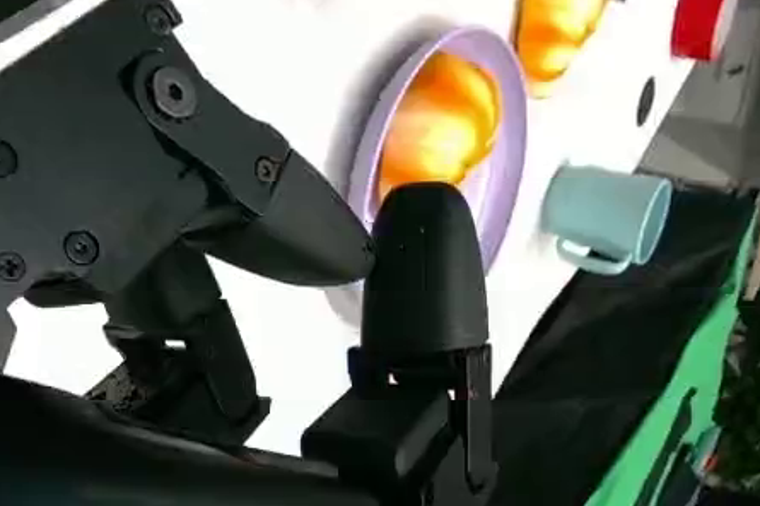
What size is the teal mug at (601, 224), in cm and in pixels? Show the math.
True span ≈ 9.5 cm
Edges: (592, 272), (612, 171)
Apparent span = sqrt((612 - 592)^2 + (272 - 171)^2) = 103 px
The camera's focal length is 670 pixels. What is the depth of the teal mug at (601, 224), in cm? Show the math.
Distance from the camera = focal length * true span / apparent span = 670 * 9.5 / 103 = 61.8 cm
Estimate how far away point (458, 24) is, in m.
0.403
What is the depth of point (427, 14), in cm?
37.3
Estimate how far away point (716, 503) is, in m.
3.067
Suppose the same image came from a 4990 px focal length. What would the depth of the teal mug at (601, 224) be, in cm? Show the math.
Distance from the camera = focal length * true span / apparent span = 4990 * 9.5 / 103 = 460.2 cm
